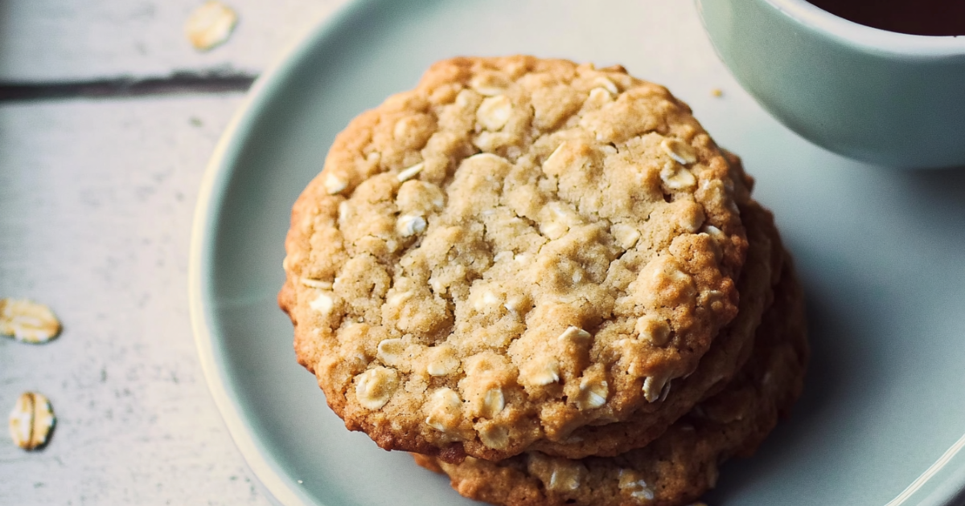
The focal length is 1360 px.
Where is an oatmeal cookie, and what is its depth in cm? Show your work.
Position in the image: (511, 256)
Edge pixels: (294, 341), (738, 175)
Apparent span = sqrt((738 - 294)**2 + (341 - 175)**2) = 474 px
True span ~ 8.3 cm
Depth = focal length * true span / apparent span = 1360 * 8.3 / 474 = 23.8 cm
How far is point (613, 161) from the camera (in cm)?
24.4
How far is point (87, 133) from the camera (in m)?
0.31
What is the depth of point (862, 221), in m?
0.27
